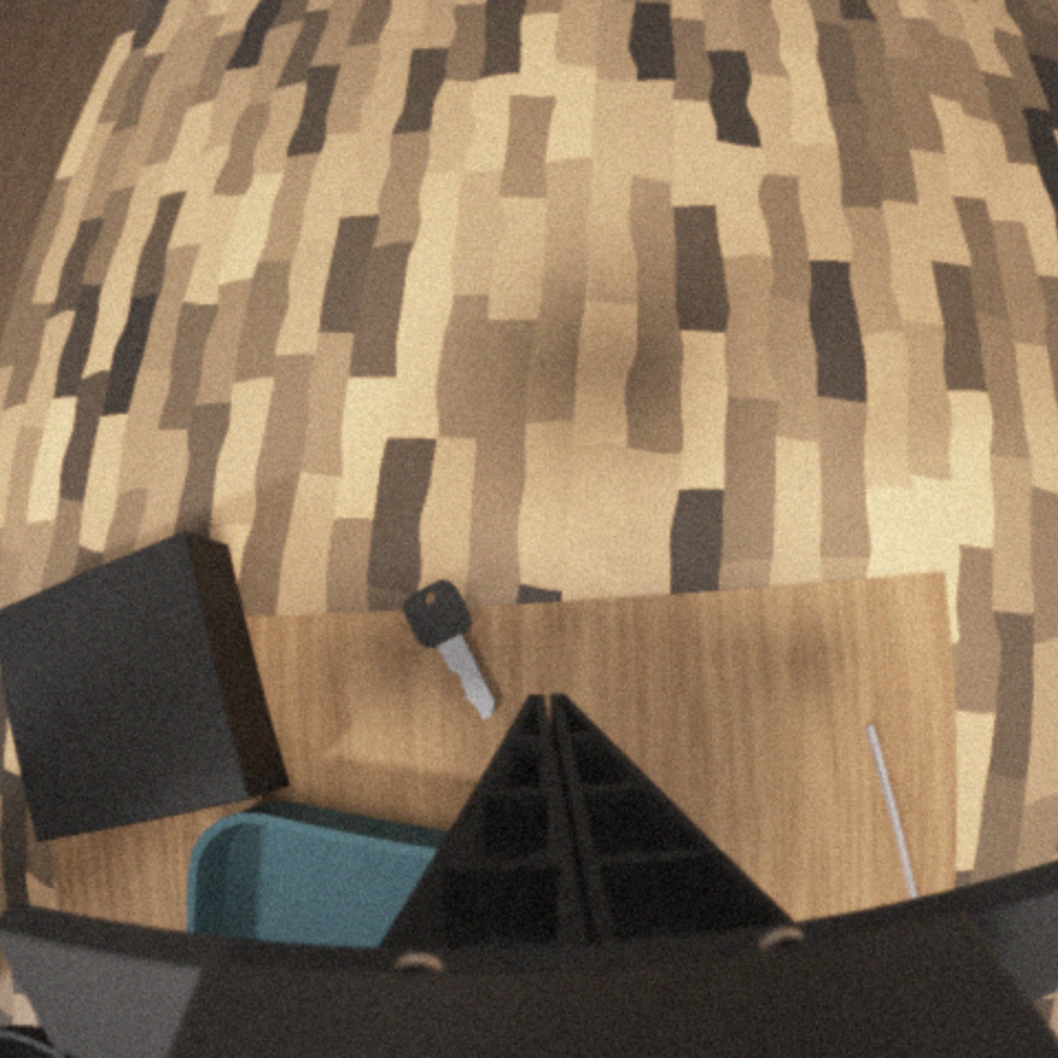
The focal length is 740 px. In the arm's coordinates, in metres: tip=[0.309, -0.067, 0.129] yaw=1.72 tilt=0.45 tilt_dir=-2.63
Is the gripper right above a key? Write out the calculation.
Key: at (448, 638)
Going straight down, the gripper lands at: (577, 697)
Error right in the picture ≈ -0.040 m
Error up in the picture ≈ 0.020 m
Picture right, in the arm's axes = (cos(yaw), sin(yaw)) = (cos(1.72), sin(1.72)) = (-0.149, 0.989)
Picture up, in the arm's axes = (-sin(yaw), cos(yaw)) = (-0.989, -0.149)
Move = error right × picture right + error up × picture up = -0.040 × (-0.149, 0.989) + 0.020 × (-0.989, -0.149) = (-0.014, -0.043) m
Target = tip + move = (0.309, -0.067) + (-0.014, -0.043) = (0.295, -0.110) m
Distance to move = √((-0.014)² + (-0.043)²) = 0.045 m
Lined up (within 0.02 m)? 0.045 ≥ 0.02, so no
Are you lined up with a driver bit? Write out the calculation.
Driver bit: at (891, 810)
Going straight down, the gripper lands at: (577, 697)
Error right in the picture ≈ 0.102 m
Error up in the picture ≈ -0.043 m
Picture right, in the arm's axes = (cos(yaw), sin(yaw)) = (cos(1.72), sin(1.72)) = (-0.149, 0.989)
Picture up, in the arm's axes = (-sin(yaw), cos(yaw)) = (-0.989, -0.149)
Move = error right × picture right + error up × picture up = 0.102 × (-0.149, 0.989) + (-0.043) × (-0.989, -0.149) = (0.027, 0.107) m
Target = tip + move = (0.309, -0.067) + (0.027, 0.107) = (0.336, 0.040) m
Distance to move = √(0.027² + 0.107²) = 0.110 m
Lined up (within 0.02 m)? 0.110 ≥ 0.02, so no
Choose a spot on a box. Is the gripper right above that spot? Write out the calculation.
Box: at (137, 693)
Going straight down, the gripper lands at: (577, 697)
Error right in the picture ≈ -0.140 m
Error up in the picture ≈ 0.001 m
Picture right, in the arm's axes = (cos(yaw), sin(yaw)) = (cos(1.72), sin(1.72)) = (-0.149, 0.989)
Picture up, in the arm's axes = (-sin(yaw), cos(yaw)) = (-0.989, -0.149)
Move = error right × picture right + error up × picture up = -0.140 × (-0.149, 0.989) + 0.001 × (-0.989, -0.149) = (0.020, -0.139) m
Target = tip + move = (0.309, -0.067) + (0.020, -0.139) = (0.329, -0.206) m
Distance to move = √(0.020² + (-0.139)²) = 0.140 m
Lined up (within 0.02 m)? 0.140 ≥ 0.02, so no
